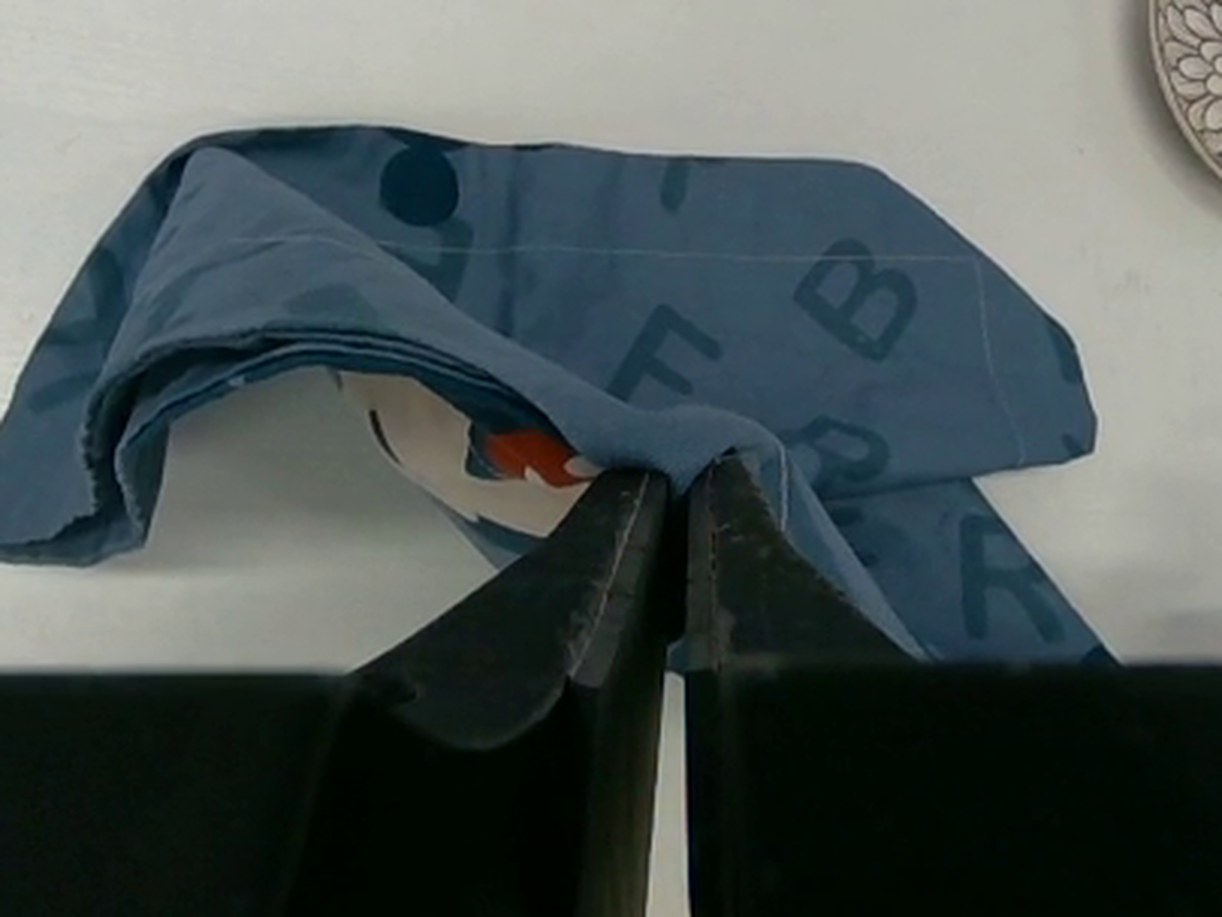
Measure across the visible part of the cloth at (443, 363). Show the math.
Physical size ≈ 47.4 cm
Edges: (49, 324), (1097, 430)
Size in pixels = √((1097 - 49)² + (430 - 324)²) = 1053 px
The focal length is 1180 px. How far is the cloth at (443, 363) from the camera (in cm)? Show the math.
Depth = focal length × physical size / size in pixels = 1180 × 47.4 / 1053 = 53.1 cm
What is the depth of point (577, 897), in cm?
6.0
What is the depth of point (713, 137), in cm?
55.9
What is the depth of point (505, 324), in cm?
49.6
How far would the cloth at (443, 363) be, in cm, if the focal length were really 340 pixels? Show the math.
Depth = focal length × physical size / size in pixels = 340 × 47.4 / 1053 = 15.3 cm
